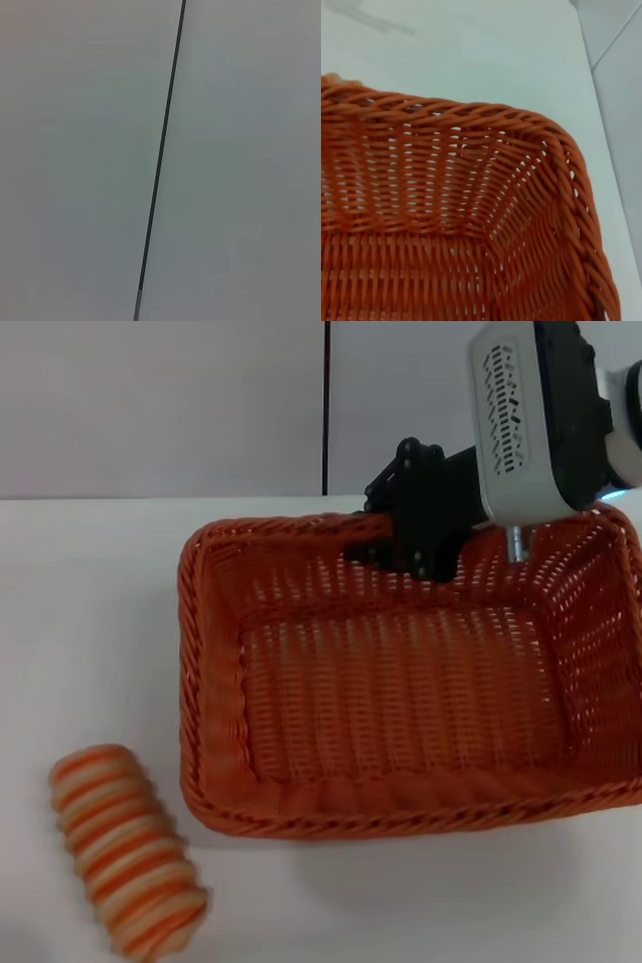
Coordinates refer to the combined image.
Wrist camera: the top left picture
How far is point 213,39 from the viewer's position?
0.498 meters

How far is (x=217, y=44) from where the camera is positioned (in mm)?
498

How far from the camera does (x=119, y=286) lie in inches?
18.06

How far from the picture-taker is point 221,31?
1.640 feet

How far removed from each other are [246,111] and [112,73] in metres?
0.143

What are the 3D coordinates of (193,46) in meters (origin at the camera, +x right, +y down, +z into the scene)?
(0.034, -0.120, 0.496)

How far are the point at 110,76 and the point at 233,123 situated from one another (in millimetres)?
136

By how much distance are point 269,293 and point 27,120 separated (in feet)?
0.969

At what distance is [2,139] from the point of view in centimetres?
45.2

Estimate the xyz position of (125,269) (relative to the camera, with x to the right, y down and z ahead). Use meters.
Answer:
(-0.035, 0.108, 0.461)

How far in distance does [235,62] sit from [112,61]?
0.422 ft

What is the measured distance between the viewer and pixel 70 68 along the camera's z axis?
1.544 feet

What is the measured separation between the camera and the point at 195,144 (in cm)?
48.4

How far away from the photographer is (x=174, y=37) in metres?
0.493

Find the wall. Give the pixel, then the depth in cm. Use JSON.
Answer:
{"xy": [30, 163], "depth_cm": 45.4}
